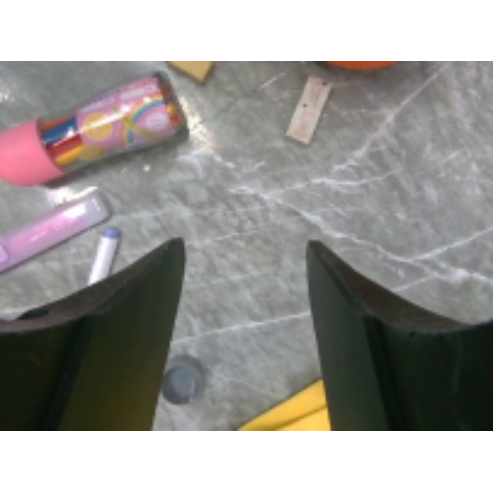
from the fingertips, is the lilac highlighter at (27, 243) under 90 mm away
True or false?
False
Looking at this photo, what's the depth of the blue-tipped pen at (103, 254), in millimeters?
282 mm
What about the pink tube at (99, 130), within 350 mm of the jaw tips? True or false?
True
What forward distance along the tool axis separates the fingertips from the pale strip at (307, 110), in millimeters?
167 mm
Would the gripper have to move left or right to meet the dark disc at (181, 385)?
Left
